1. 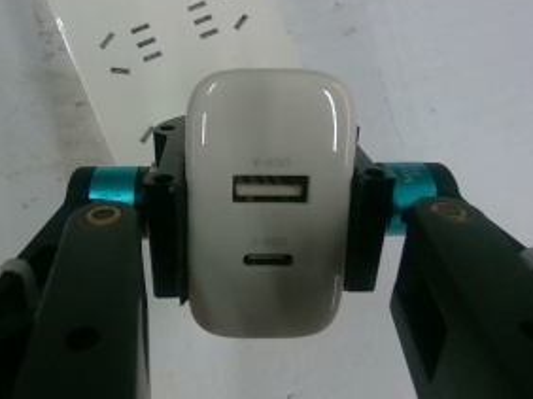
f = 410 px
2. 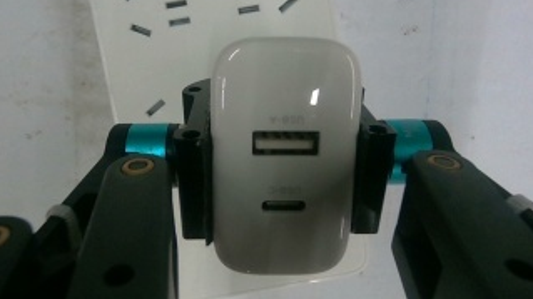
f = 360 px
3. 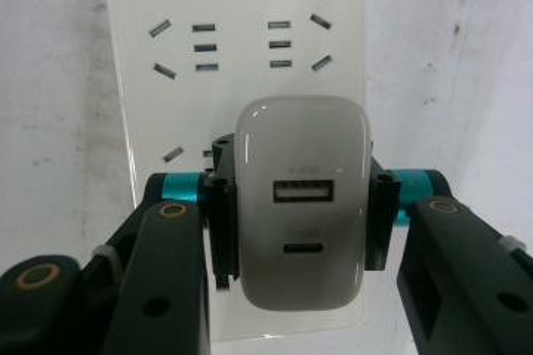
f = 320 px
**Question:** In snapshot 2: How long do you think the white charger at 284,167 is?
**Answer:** 0.060 m.

